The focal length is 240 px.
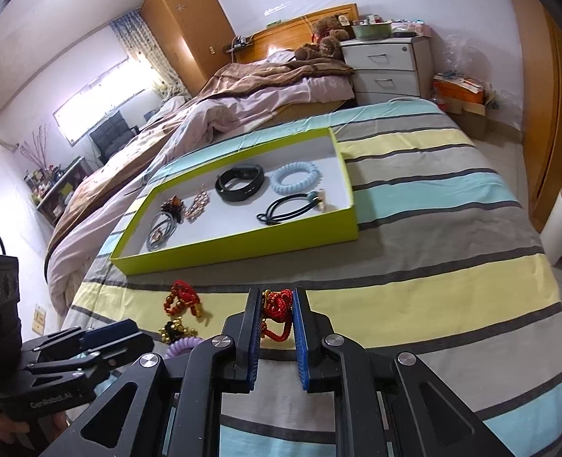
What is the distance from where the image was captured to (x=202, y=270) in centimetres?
21.2

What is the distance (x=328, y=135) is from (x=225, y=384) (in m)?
0.267

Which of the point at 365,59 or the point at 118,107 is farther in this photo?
the point at 118,107

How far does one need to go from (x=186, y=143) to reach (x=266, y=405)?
0.777 m

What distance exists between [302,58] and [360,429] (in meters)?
1.516

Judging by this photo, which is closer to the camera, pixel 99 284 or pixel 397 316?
pixel 397 316

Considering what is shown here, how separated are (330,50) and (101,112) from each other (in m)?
2.618

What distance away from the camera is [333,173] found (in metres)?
0.243

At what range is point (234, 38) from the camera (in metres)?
1.740

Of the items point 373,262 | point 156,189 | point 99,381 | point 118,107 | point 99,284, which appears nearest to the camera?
point 99,381

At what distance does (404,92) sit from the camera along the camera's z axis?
911 millimetres

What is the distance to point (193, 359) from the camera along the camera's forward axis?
0.218 ft

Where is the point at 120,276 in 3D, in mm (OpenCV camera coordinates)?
(-211, 62, 254)

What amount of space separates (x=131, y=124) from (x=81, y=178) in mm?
880

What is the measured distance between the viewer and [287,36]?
1.459 meters

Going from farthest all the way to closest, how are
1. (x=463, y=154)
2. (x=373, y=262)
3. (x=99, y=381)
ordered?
(x=463, y=154) → (x=373, y=262) → (x=99, y=381)

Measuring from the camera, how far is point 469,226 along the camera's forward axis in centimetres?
14.1

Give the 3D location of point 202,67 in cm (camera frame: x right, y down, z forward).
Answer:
(-76.6, -162.4, 186.6)

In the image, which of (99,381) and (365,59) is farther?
(365,59)

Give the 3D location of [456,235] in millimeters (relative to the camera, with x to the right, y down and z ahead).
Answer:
(132, 4, 142)

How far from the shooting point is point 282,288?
171 millimetres

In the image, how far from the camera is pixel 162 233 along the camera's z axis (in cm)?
26.7

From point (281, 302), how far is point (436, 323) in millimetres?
97
